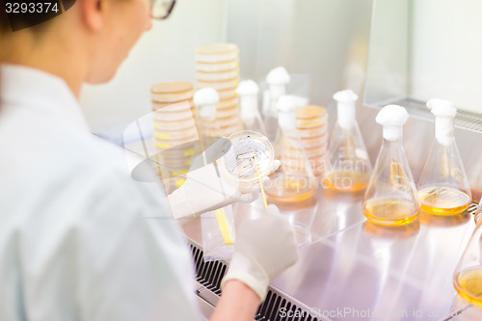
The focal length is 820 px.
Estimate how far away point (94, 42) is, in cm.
97.1
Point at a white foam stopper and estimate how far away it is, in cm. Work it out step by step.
Pixel: (442, 120)
Edge pixels: (440, 99), (447, 145)
Size in pixels = √((447 − 440)² + (145 − 99)²) = 47 px
Real size ≈ 8.1 cm
Distance from the camera = focal length × real size ÷ size in pixels = 820 × 8.1 ÷ 47 = 141.3 cm
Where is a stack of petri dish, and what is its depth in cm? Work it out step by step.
Pixel: (174, 130)
Edge pixels: (173, 82), (174, 189)
Size in pixels = √((174 − 173)² + (189 − 82)²) = 107 px
Real size ≈ 19.5 cm
Distance from the camera = focal length × real size ÷ size in pixels = 820 × 19.5 ÷ 107 = 149.4 cm
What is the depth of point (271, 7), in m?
1.849
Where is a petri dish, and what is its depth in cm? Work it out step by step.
Pixel: (246, 161)
Edge pixels: (237, 185), (257, 133)
Size in pixels = √((257 − 237)² + (185 − 133)²) = 56 px
Real size ≈ 8.9 cm
Distance from the camera = focal length × real size ÷ size in pixels = 820 × 8.9 ÷ 56 = 130.3 cm
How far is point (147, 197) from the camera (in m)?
0.947
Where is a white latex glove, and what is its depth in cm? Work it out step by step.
Pixel: (209, 192)
Edge pixels: (169, 200), (279, 166)
Size in pixels = √((279 − 169)² + (200 − 166)²) = 115 px
Real size ≈ 18.1 cm
Distance from the camera = focal length × real size ÷ size in pixels = 820 × 18.1 ÷ 115 = 129.1 cm
